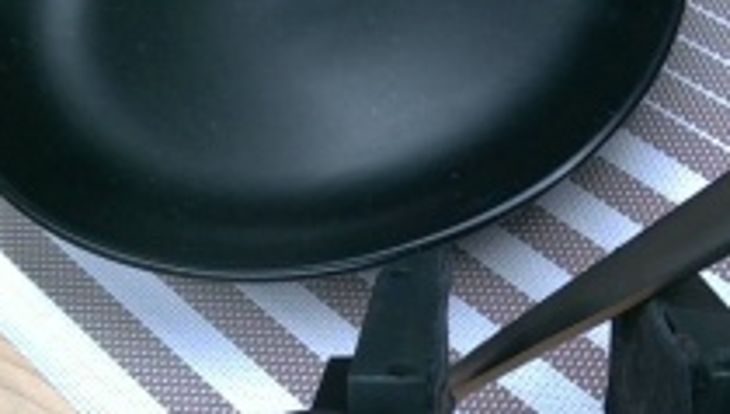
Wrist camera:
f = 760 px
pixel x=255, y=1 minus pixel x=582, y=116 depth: 0.055 metres
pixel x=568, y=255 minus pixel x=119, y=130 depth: -0.029 metres
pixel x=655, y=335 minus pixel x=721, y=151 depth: -0.120 metres
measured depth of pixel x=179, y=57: 0.235 metres
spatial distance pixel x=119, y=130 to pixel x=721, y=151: 0.167 metres
